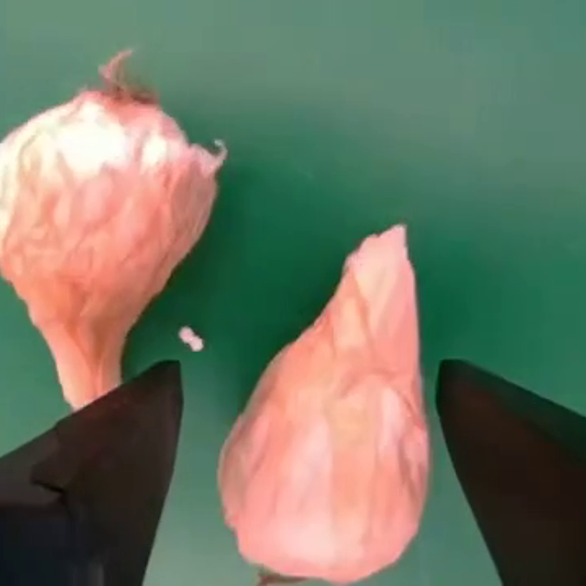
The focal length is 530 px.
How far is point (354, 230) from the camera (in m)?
0.12
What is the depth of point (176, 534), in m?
0.14
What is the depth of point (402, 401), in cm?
9.2
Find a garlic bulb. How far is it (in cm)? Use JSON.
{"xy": [98, 178], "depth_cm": 8.1}
